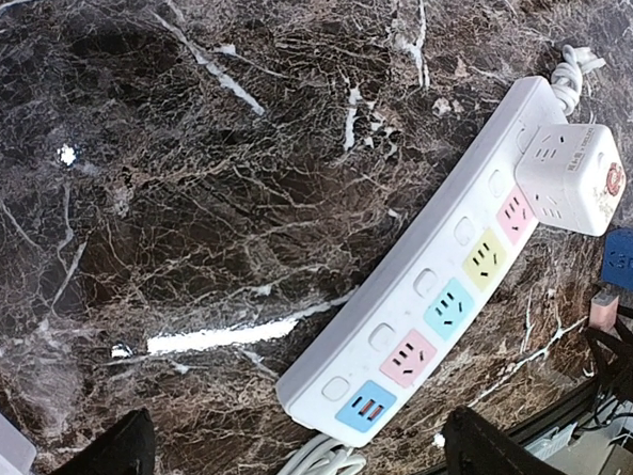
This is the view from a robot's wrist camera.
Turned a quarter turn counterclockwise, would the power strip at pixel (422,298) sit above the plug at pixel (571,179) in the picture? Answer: no
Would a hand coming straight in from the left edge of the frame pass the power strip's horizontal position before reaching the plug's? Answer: yes
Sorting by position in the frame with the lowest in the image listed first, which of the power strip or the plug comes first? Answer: the power strip
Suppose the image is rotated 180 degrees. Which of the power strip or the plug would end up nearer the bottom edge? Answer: the plug
